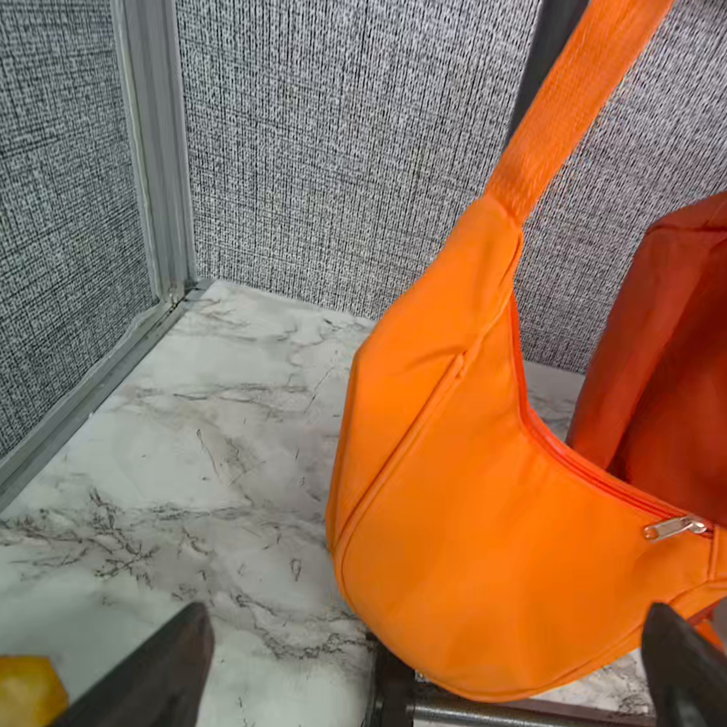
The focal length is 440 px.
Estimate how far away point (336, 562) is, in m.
0.21
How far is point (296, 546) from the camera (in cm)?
33.4
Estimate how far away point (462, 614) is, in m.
0.25
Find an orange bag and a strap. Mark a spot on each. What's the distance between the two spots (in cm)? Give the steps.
Orange bag: pixel (502, 569), depth ~ 25.9 cm
Strap: pixel (633, 0), depth ~ 12.2 cm
Difference across the image ~ 20.6 cm
Depth difference = 25.9 - 12.2 = 13.7 cm
Total distance = sqrt(difference across the image**2 + depth difference**2) = sqrt(20.6**2 + 13.7**2) = 24.7 cm
